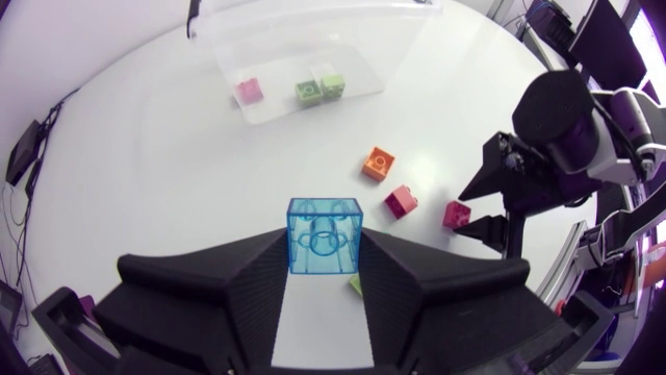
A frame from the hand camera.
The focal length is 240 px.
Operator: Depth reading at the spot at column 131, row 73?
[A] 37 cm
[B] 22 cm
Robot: [A] 37 cm
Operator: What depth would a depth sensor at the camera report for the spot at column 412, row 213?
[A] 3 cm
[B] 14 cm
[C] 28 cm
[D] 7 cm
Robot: [C] 28 cm
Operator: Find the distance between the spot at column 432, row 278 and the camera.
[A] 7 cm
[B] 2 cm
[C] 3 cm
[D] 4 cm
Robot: [D] 4 cm
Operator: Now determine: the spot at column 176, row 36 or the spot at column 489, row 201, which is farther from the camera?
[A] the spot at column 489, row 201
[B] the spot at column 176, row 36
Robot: [B] the spot at column 176, row 36
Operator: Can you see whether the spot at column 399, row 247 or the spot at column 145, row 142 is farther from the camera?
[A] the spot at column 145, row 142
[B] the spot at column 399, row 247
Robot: [A] the spot at column 145, row 142
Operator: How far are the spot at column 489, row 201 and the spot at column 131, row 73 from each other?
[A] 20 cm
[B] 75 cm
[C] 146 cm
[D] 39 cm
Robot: [B] 75 cm
